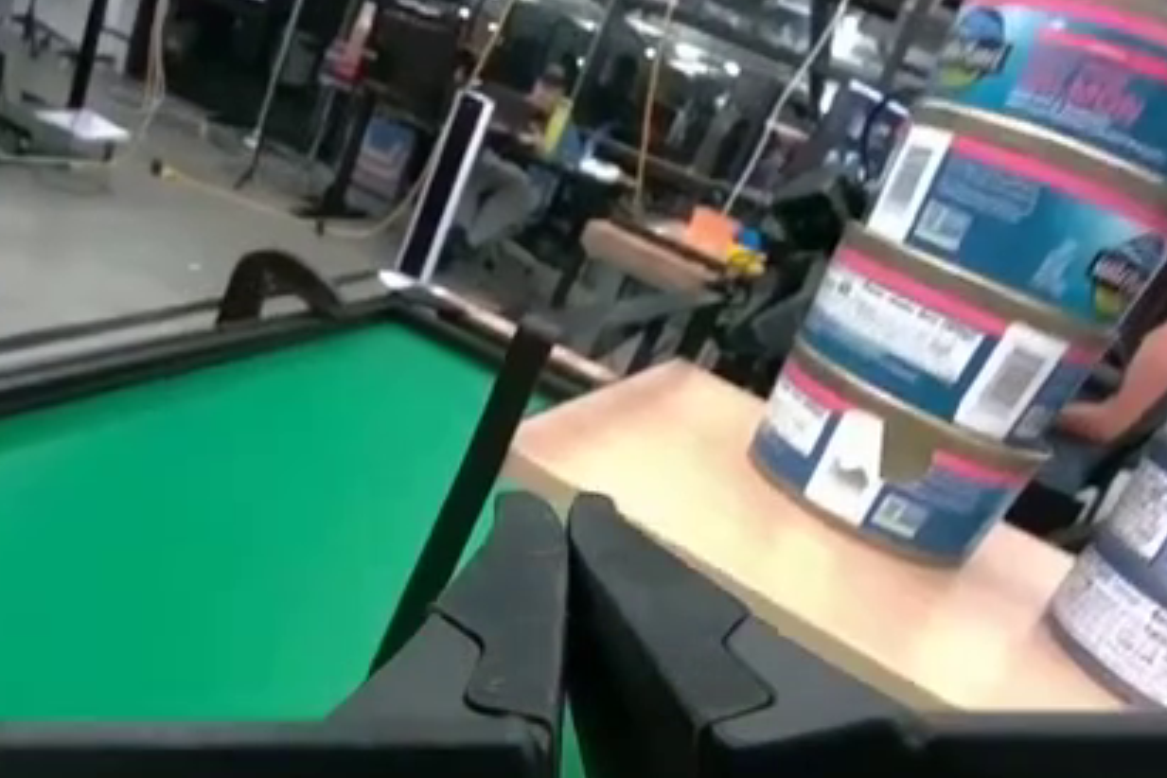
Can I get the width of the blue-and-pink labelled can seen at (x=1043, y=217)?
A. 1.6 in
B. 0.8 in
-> A
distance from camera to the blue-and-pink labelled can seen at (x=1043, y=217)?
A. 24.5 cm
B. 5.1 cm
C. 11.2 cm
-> A
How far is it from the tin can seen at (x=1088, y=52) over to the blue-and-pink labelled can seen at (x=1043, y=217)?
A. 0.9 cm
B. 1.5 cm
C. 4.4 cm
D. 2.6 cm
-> C
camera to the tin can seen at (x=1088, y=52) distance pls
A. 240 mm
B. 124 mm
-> A
